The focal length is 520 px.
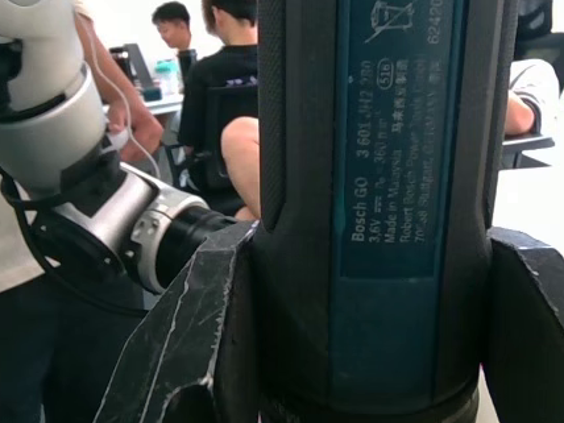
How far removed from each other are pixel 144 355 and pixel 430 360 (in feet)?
0.131

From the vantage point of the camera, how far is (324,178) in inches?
2.64

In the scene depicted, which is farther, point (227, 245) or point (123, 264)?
point (123, 264)

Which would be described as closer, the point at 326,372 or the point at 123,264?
the point at 326,372

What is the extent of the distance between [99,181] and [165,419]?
28.0 cm

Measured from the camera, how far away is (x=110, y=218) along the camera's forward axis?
12.45 inches

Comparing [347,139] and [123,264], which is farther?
[123,264]

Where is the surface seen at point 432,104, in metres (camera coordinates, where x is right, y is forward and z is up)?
(0.019, 0.062, 0.013)

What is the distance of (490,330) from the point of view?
78 mm

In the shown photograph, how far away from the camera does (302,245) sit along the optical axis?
7.2 cm

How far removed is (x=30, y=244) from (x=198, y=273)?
0.946 ft

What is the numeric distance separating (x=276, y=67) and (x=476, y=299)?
1.74 inches

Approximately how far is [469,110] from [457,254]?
0.066 feet

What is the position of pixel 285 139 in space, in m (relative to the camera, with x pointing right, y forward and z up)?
(0.001, 0.068, 0.010)

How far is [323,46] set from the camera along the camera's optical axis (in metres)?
0.062

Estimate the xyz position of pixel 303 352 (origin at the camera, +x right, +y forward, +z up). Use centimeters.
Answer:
(0.3, 7.8, -2.1)

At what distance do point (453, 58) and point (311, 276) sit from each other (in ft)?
0.113

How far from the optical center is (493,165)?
0.068m

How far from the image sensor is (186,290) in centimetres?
7.0

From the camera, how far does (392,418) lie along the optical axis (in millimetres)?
77

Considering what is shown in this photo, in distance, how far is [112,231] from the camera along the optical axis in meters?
0.314
